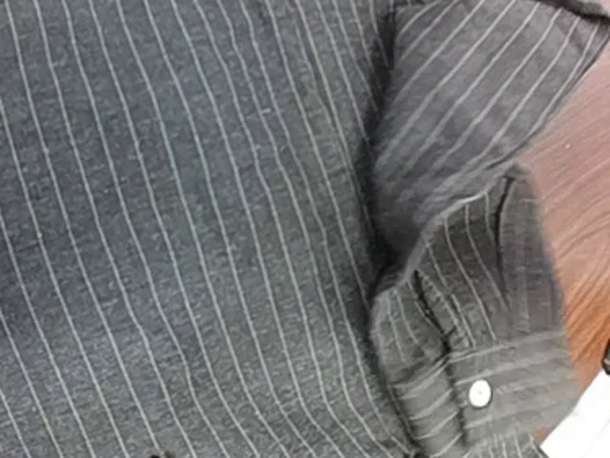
Question: For this image, determine the depth of the spot at (493,418). Measure in centimeters.
Answer: 26.2 centimeters

Question: Quick one: depth of the folded sleeve near (468,149)? Measure in centimeters.
Answer: 23.4 centimeters

Question: Give me the depth of the shirt near (75,198). Measure in centimeters.
Answer: 18.9 centimeters

Question: How far into the scene is the spot at (354,184), counting from the camera? Measure in centimeters.
Answer: 25.6 centimeters

Question: Please tell me the depth of the spot at (147,201) as seen from the camera. Measure in centimeters.
Answer: 20.4 centimeters

Question: Which of the two, the spot at (415,266) or the spot at (93,320), is further from the camera?
Answer: the spot at (415,266)

Question: Can you tell how far the spot at (393,62) is from the camera? Measure in centimeters.
Answer: 27.2 centimeters

Question: what is distance of the spot at (67,450) to the camera
Measure in centimeters.
Answer: 17.8 centimeters

